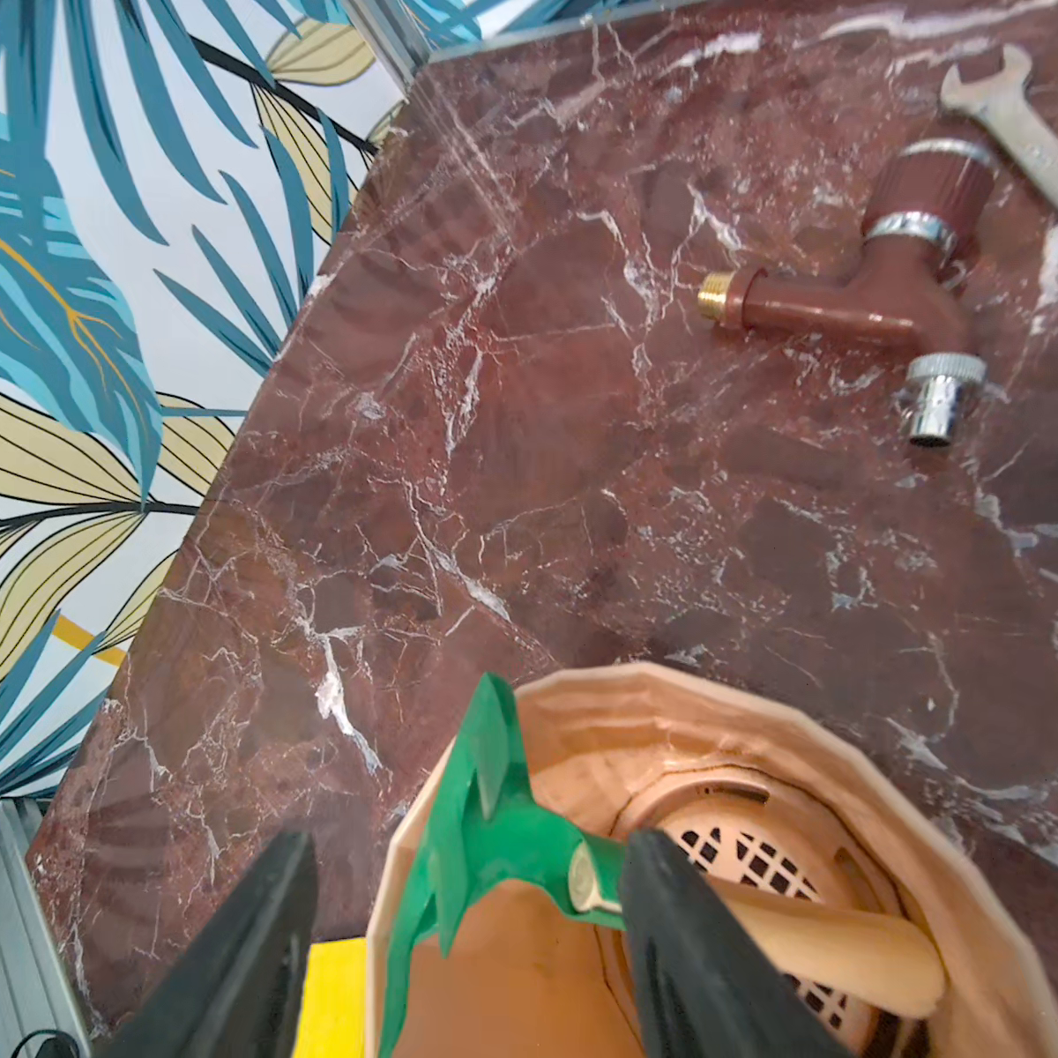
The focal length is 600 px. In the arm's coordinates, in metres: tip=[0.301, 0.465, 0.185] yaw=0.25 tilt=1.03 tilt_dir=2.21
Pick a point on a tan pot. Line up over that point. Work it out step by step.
Tan pot: at (741, 787)
Going straight down, the gripper lands at: (612, 851)
Offset right in the image ≈ 0.020 m
Offset up in the image ≈ 0.018 m
Image right, in the arm's axes = (cos(yaw), sin(yaw)) = (cos(0.25), sin(0.25)) = (0.969, 0.247)
Image up, in the arm's axes = (-sin(yaw), cos(yaw)) = (-0.247, 0.969)
Move = offset right * image right + offset up * image up = 0.020 * (0.969, 0.247) + 0.018 * (-0.247, 0.969) = (0.015, 0.022) m
Target = tip + move = (0.301, 0.465) + (0.015, 0.022) = (0.316, 0.487) m
Distance to move = sqrt(0.015^2 + 0.022^2) = 0.027 m
Lined up to begin with (within 0.02 m)? 0.027 >= 0.02, so no
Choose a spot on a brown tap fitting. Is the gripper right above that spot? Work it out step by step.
Brown tap fitting: at (889, 306)
Going straight down, the gripper lands at: (612, 851)
Offset right in the image ≈ 0.103 m
Offset up in the image ≈ 0.175 m
Image right, in the arm's axes = (cos(yaw), sin(yaw)) = (cos(0.25), sin(0.25)) = (0.969, 0.247)
Image up, in the arm's axes = (-sin(yaw), cos(yaw)) = (-0.247, 0.969)
Move = offset right * image right + offset up * image up = 0.103 * (0.969, 0.247) + 0.175 * (-0.247, 0.969) = (0.057, 0.195) m
Target = tip + move = (0.301, 0.465) + (0.057, 0.195) = (0.358, 0.660) m
Distance to move = sqrt(0.057^2 + 0.195^2) = 0.203 m
Lined up (within 0.02 m)? 0.203 >= 0.02, so no
